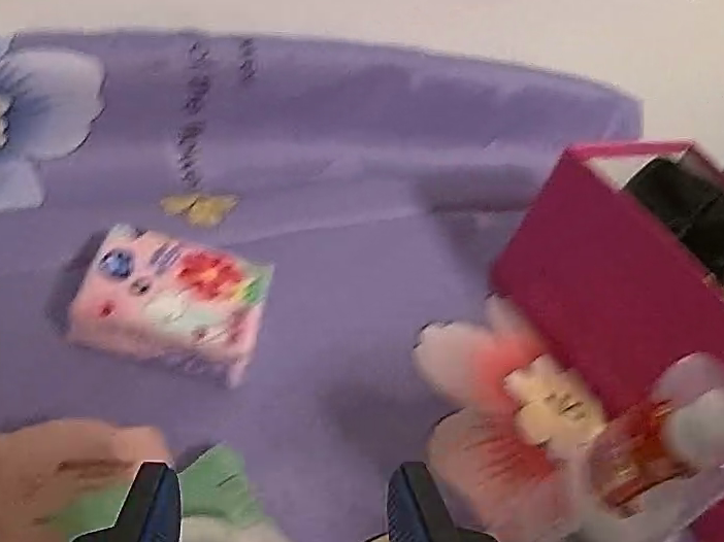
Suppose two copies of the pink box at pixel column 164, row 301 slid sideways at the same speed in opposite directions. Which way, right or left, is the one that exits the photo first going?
left
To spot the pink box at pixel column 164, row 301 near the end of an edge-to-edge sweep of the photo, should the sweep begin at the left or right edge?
right
